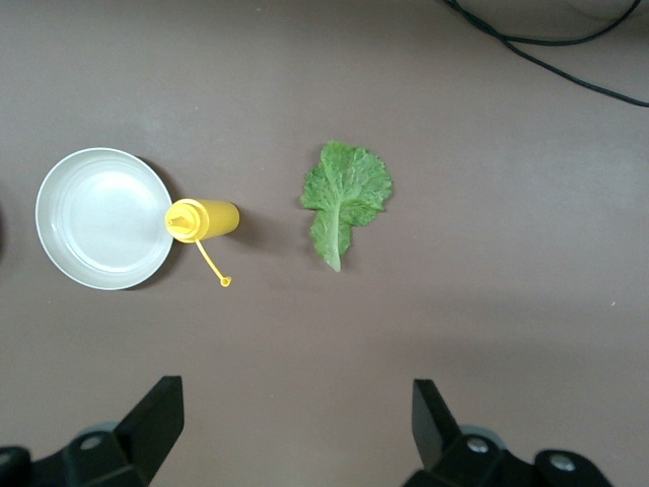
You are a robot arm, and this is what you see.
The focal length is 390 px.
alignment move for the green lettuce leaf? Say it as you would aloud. Right by forty-three millimetres and up by ninety-four millimetres.
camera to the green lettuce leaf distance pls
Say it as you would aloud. Five hundred thirty-four millimetres.
